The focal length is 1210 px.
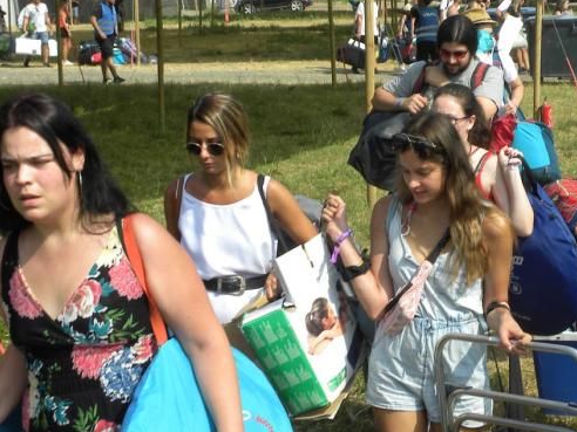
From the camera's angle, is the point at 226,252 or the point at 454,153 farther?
the point at 226,252

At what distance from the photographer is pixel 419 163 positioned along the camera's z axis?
12.1 ft

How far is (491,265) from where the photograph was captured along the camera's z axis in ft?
12.3

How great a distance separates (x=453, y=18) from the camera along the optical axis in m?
6.37

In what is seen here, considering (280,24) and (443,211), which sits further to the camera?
(280,24)

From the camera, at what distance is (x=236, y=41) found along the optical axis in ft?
120

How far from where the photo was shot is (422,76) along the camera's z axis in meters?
6.31

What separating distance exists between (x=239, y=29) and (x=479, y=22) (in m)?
28.1

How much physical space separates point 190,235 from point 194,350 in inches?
68.4

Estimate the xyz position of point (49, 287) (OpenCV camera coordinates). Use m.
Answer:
(-0.55, 0.17, 2.83)

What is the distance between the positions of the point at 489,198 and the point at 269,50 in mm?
29063

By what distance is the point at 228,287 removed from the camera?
14.6 feet

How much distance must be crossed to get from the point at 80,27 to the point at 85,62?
17.4 meters

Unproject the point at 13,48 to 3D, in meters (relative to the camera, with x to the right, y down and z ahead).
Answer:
(-7.62, -4.65, 34.43)

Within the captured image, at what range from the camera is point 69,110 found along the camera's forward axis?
2958 millimetres

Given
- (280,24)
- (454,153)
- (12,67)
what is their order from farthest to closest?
(280,24) > (12,67) > (454,153)

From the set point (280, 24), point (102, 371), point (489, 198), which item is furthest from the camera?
point (280, 24)

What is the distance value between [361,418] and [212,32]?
3519 centimetres

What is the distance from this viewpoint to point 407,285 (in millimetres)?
3806

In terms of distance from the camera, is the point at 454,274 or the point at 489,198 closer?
the point at 454,274

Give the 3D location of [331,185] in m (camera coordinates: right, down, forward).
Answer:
(0.43, -0.30, 12.09)

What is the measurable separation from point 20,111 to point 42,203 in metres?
0.21

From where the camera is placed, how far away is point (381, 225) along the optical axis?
3.97 meters
